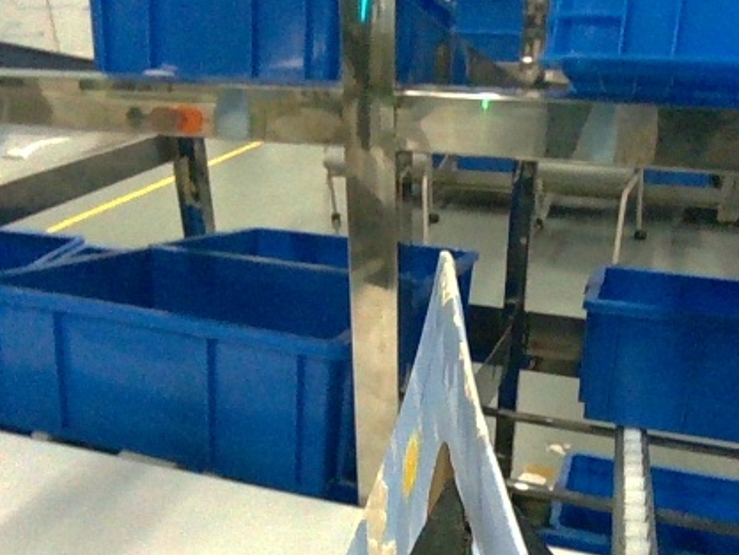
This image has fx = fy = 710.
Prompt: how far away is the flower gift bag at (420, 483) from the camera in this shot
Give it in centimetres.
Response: ~12.4 cm

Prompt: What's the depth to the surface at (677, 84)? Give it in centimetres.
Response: ~41.3 cm

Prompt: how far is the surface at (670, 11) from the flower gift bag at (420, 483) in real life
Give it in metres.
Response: ~0.367 m

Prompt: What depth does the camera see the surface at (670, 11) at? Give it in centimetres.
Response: ~39.9 cm

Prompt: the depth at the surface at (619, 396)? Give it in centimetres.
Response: ~93.6 cm

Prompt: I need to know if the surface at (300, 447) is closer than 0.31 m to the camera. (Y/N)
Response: N

